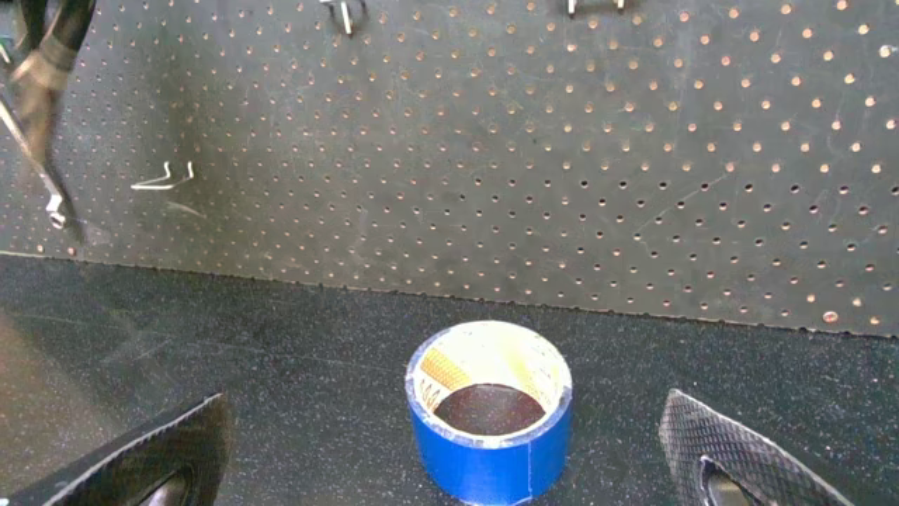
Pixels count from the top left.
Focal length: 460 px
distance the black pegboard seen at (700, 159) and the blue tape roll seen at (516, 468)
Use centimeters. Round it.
23 cm.
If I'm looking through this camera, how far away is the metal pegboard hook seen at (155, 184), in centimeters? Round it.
44 cm.
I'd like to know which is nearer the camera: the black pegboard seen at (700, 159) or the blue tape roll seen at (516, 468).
The blue tape roll.
